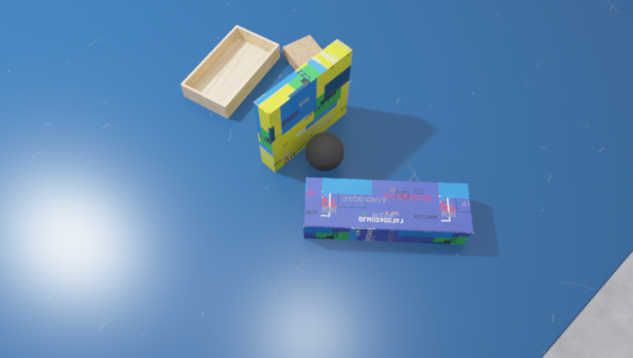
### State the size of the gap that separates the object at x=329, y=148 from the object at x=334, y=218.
about 0.015 m

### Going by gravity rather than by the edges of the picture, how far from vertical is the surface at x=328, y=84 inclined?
about 0 deg

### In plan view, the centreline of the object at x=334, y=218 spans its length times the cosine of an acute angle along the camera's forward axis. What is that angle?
about 89 deg

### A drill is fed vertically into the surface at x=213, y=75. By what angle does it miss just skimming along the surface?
about 90 deg

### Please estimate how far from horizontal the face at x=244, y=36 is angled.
about 89 deg

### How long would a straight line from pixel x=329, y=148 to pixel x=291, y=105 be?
about 0.062 m

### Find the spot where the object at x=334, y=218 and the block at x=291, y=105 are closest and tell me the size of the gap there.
about 0.038 m

